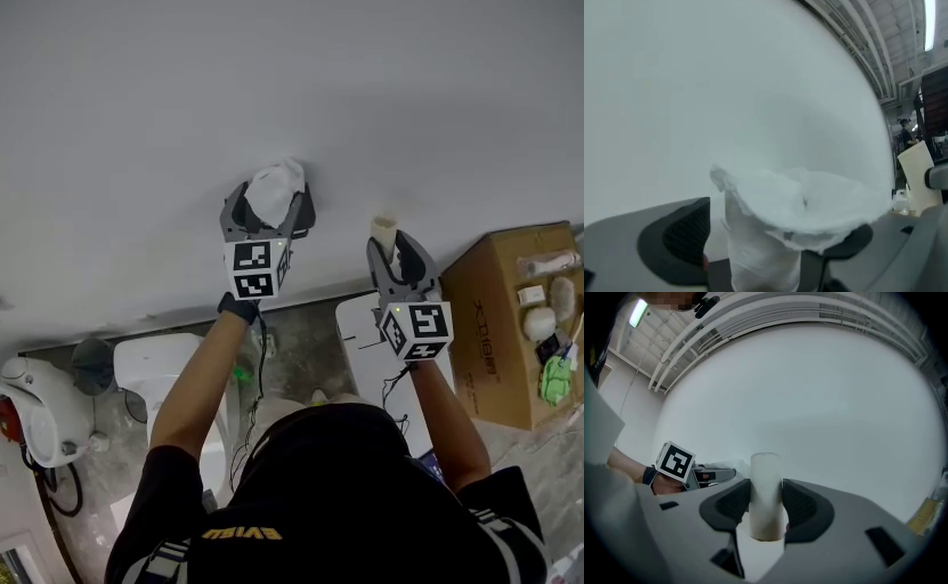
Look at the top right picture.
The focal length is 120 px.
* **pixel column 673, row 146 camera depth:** 10.2 cm.
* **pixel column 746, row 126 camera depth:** 15.2 cm.
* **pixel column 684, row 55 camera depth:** 11.6 cm.
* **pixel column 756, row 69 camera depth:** 17.9 cm.
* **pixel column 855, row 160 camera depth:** 35.0 cm.
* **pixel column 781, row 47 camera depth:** 24.0 cm.
